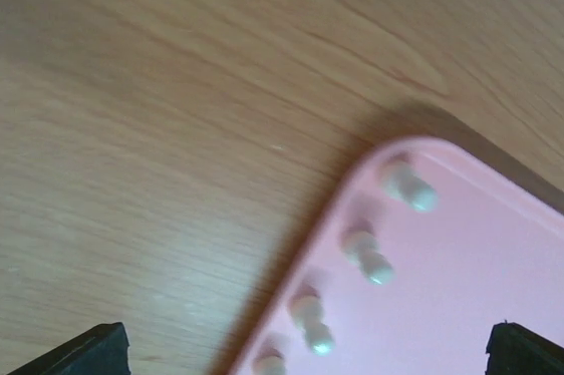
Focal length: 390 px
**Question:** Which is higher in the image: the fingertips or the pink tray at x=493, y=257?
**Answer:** The pink tray at x=493, y=257.

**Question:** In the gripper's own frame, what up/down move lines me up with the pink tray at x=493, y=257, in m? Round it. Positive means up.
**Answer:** -0.04

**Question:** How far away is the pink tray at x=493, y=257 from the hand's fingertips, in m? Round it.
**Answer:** 0.15

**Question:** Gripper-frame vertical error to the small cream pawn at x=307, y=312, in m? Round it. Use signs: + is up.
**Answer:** -0.05

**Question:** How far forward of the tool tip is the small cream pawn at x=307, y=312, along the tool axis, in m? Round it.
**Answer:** 0.07

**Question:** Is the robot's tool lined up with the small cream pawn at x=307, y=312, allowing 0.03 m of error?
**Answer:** Nope.

